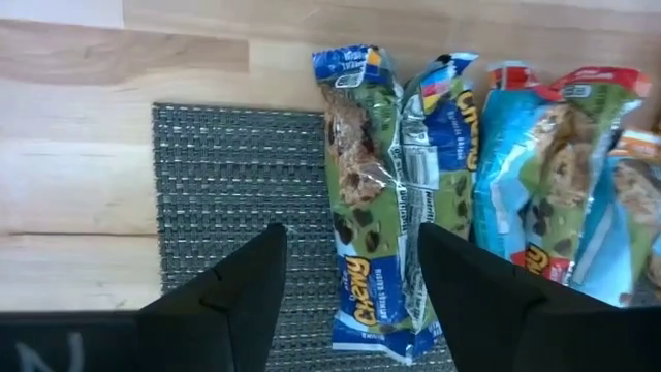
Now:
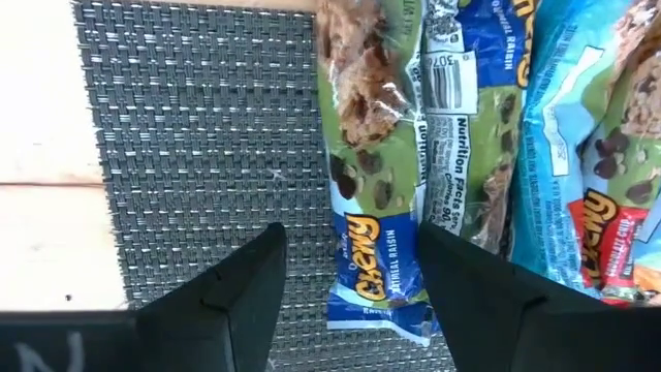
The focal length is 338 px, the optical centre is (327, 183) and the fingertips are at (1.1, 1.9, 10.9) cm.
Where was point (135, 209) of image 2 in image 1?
[180, 254]
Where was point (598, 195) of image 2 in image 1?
[536, 248]
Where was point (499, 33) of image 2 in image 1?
[452, 134]
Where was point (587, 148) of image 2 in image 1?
[527, 211]
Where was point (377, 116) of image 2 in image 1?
[367, 184]
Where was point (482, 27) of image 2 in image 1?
[441, 130]
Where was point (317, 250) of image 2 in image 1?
[319, 289]
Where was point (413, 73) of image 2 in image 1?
[394, 153]
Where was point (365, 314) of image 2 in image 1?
[362, 338]
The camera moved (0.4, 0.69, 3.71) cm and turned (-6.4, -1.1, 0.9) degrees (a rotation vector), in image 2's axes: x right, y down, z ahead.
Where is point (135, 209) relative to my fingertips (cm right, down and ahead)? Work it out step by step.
Match in image 1: (180, 254)
Lens distortion: small
Without the rotation = (180, 254) rotated by (6.4, 1.1, -0.9) degrees = (191, 217)
Disparity in x = 191 − 135 = 56 px
Pixels from centre = 191 − 327 = -136 px
Depth = (focal length × move right − pixels from centre × move ahead) / disparity = (338 × 0.4 − (-136) × 3.71) / 56 = (135.2 − (-504.56)) / 56 = 639.76 / 56 = 11.4 cm
Right of the camera = (x − centre x) × depth / focal length = (135 − 327) × 11.4 / 338 = -6.5 cm
Down from the camera = (y − centre y) × depth / focal length = (209 − 183) × 11.4 / 338 = 0.9 cm
Offset = (right, down, depth) − fingertips = (-6.5, 0.9, 11.4) − (1.1, 1.9, 10.9) = (-7.6, -1.0, 0.5) cm
Would closing now pinch that exact spot? no
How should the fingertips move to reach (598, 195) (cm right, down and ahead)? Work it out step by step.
Match in image 1: (536, 248)
Lens distortion: small
Without the rotation = (536, 248) rotated by (6.4, 1.1, -0.9) degrees = (543, 207)
Disparity in x = 543 − 598 = -55 px
Pixels from centre = 543 − 327 = 216 px
Depth = (focal length × move right − pixels from centre × move ahead) / disparity = (338 × 0.4 − 216 × 3.71) / (-55) = (135.2 − 801.36) / (-55) = -666.16 / (-55) = 12.1 cm
Right of the camera ≈ 9.9 cm
Down from the camera ≈ 0.4 cm
Offset = (right, down, depth) − fingertips = (9.9, 0.4, 12.1) − (1.1, 1.9, 10.9) = (8.8, -1.5, 1.2) cm
Would closing now pinch that exact spot? no
